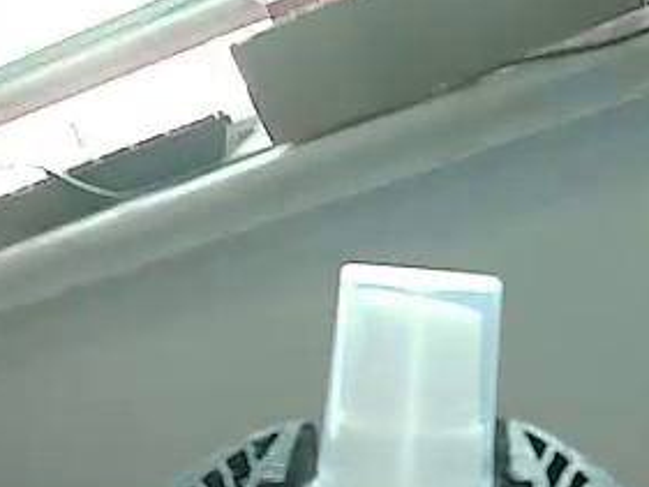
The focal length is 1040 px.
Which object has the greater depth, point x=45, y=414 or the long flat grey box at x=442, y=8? Point x=45, y=414, I'd say.
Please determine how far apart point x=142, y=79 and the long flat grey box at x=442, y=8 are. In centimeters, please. 60.9 cm
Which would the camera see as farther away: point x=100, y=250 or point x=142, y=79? The farther one is point x=142, y=79.
